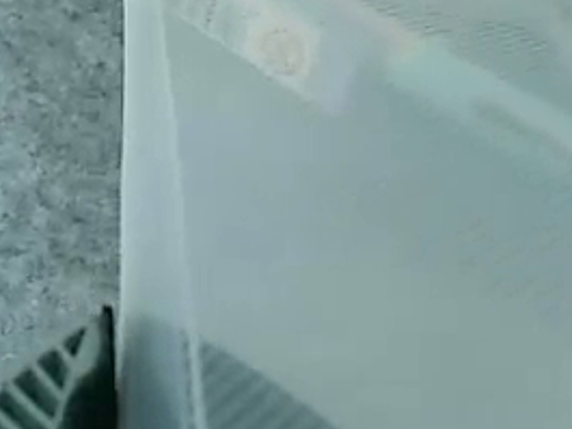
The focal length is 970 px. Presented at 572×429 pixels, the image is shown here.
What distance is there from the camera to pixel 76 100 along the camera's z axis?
0.873 ft

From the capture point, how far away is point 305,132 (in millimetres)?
199

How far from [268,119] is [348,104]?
0.055ft

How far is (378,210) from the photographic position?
7.71 inches

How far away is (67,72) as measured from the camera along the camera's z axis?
0.265m

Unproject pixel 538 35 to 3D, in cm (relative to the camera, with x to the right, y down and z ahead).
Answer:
(5.3, -3.7, 20.9)

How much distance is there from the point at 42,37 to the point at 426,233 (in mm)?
129

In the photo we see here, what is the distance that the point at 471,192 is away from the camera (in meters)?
0.199

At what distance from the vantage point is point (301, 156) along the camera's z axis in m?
0.198

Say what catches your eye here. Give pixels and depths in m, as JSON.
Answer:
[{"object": "translucent pouch", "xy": [434, 231], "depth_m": 0.194}]

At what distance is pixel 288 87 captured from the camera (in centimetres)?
20.0

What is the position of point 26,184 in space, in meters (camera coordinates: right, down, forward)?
(-0.071, -0.008, 0.265)

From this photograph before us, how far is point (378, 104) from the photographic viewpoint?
0.202 m

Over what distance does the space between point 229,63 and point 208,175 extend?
0.023 m

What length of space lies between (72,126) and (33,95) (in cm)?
1.3
